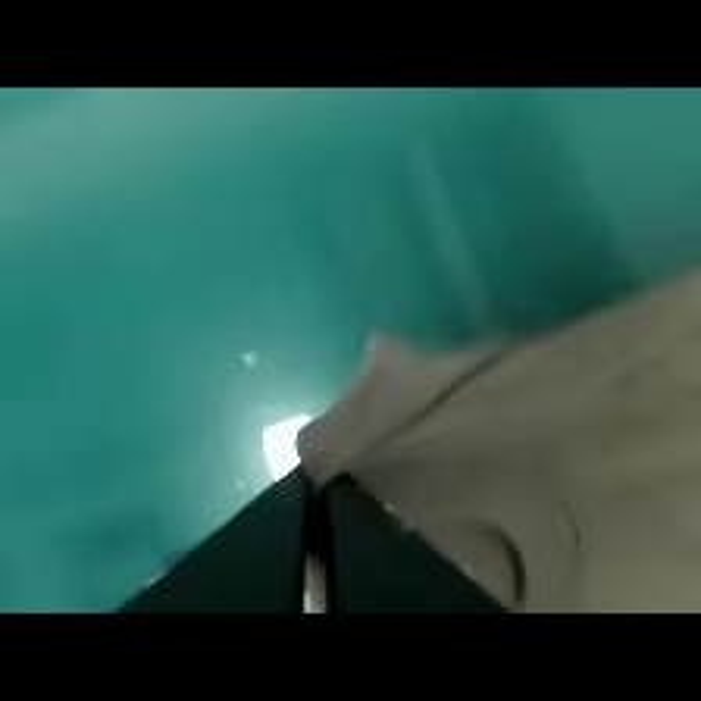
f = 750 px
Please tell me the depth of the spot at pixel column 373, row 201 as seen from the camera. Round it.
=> 48 cm
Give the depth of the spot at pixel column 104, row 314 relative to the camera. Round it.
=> 48 cm
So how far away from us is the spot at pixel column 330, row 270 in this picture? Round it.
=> 47 cm
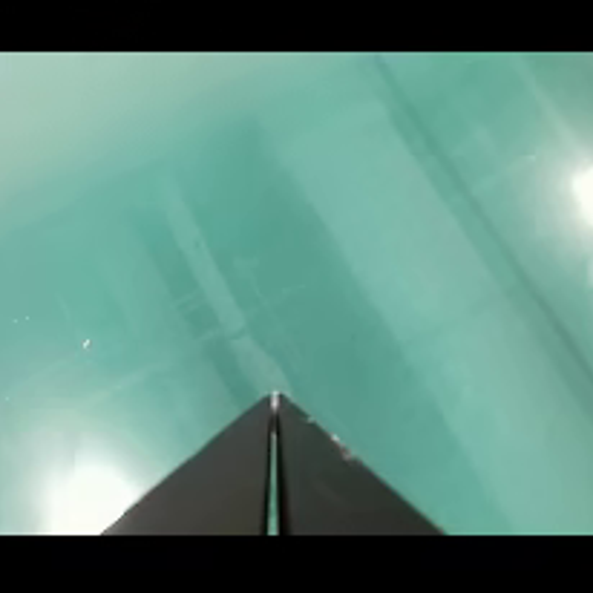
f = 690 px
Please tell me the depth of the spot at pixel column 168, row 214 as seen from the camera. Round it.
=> 51 cm
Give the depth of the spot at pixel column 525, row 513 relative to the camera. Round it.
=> 47 cm
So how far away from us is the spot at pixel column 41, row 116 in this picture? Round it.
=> 52 cm
